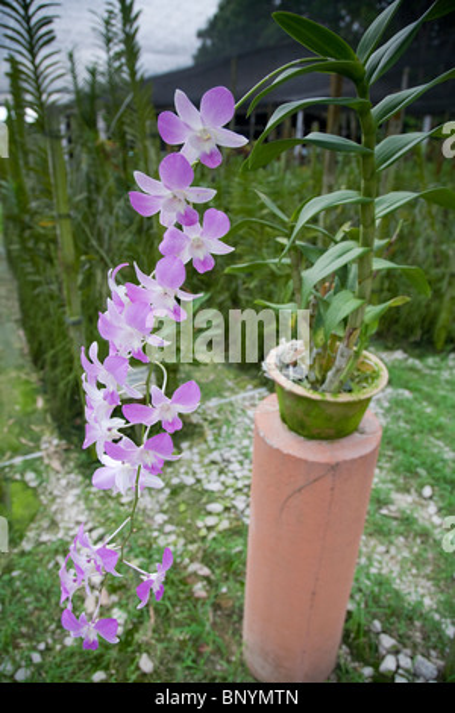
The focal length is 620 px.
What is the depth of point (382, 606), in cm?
142.1
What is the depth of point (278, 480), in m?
1.035
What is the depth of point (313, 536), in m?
1.051
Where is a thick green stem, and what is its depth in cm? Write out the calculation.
Position in the image: (367, 258)
Endpoints: (334, 392), (367, 88)
Apparent size = sqrt((367 - 334)^2 + (392 - 88)^2) = 306 px
Real size: about 45.5 cm
Depth = focal length * real size / apparent size = 620 * 45.5 / 306 = 92.2 cm
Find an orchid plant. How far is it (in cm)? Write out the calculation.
Position in the image: (132, 346)
Endpoints: (87, 647), (210, 91)
Apparent size = sqrt((210 - 87)^2 + (647 - 91)^2) = 569 px
Real size: about 58.4 cm
Depth = focal length * real size / apparent size = 620 * 58.4 / 569 = 63.6 cm
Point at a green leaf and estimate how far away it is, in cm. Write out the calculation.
Position in the image: (313, 67)
Endpoints: (252, 100), (358, 62)
Apparent size = sqrt((358 - 252)^2 + (100 - 62)^2) = 113 px
Real size: about 12.7 cm
Depth = focal length * real size / apparent size = 620 * 12.7 / 113 = 69.7 cm
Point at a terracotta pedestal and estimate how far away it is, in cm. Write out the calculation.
Position in the image: (304, 543)
Endpoints: (285, 680), (319, 440)
Apparent size = sqrt((319 - 285)^2 + (680 - 440)^2) = 242 px
Real size: about 42.3 cm
Depth = focal length * real size / apparent size = 620 * 42.3 / 242 = 108.4 cm
